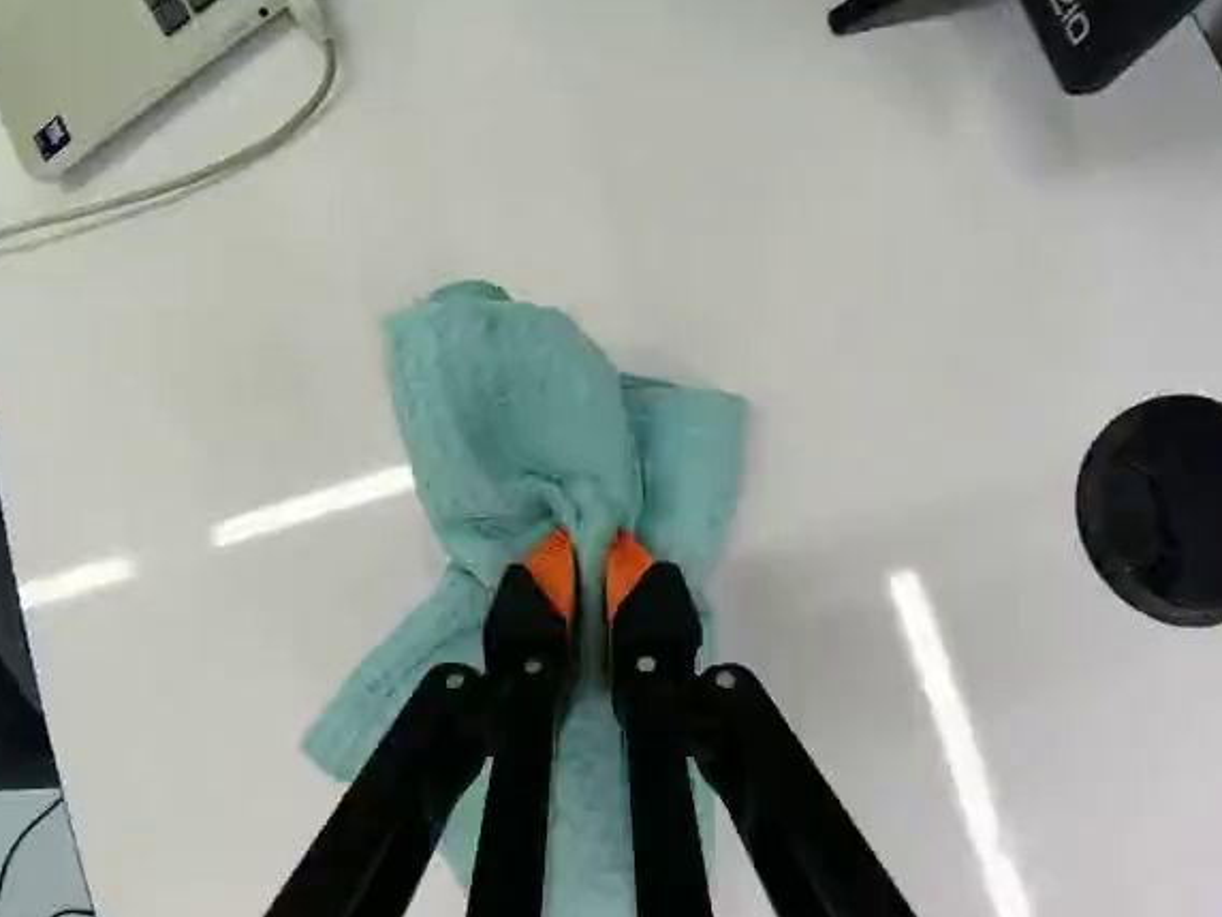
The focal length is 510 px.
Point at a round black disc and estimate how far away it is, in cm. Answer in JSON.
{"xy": [1158, 509], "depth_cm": 19.4}
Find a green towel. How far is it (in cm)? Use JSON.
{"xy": [494, 409], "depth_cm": 16.7}
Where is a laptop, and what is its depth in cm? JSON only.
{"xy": [129, 26], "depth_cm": 24.0}
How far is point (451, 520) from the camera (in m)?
0.18
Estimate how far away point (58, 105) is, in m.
0.24
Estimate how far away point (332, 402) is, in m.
0.23
